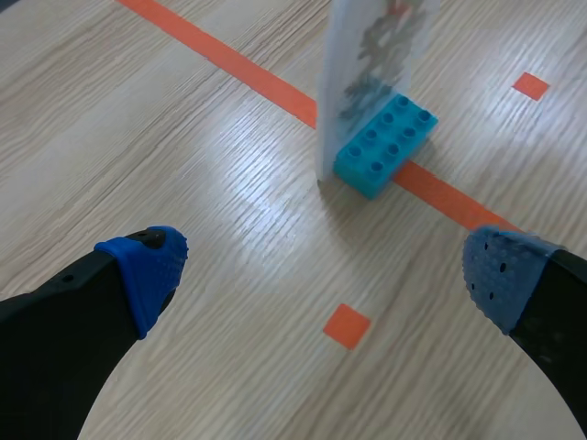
### Along its longest axis, how long is the small blue brick in cm? Round it. Number only.
7

### Give me the width of the small blue brick, please. Give it in cm. Round it. Number only.
3

### Give me the depth of the small blue brick. Give it in cm. Round it. Number only.
21

